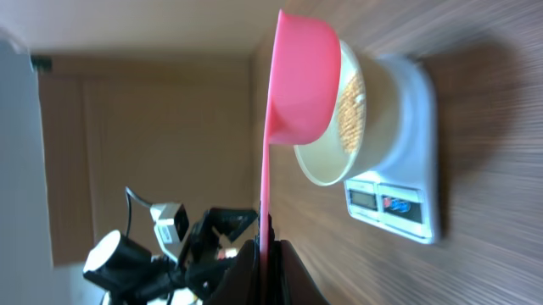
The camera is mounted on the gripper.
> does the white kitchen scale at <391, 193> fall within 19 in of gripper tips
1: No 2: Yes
2
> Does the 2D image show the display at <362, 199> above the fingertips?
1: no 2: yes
2
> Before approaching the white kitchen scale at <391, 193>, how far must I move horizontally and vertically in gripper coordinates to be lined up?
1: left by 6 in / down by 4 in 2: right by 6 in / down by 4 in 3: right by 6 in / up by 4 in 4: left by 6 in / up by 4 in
2
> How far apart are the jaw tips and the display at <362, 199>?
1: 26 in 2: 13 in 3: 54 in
2
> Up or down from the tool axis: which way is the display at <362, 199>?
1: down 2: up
1
